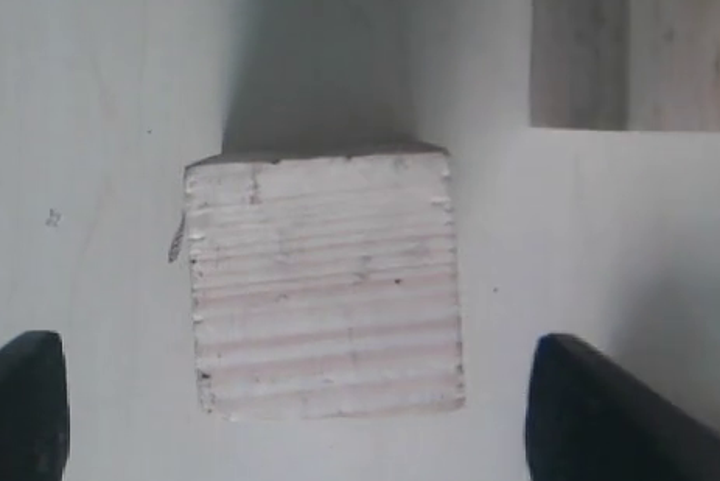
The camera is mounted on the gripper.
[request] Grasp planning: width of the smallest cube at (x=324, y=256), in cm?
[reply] Something like 4.9 cm.
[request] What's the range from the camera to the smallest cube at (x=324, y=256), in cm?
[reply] The smallest cube at (x=324, y=256) sits about 14.0 cm away.
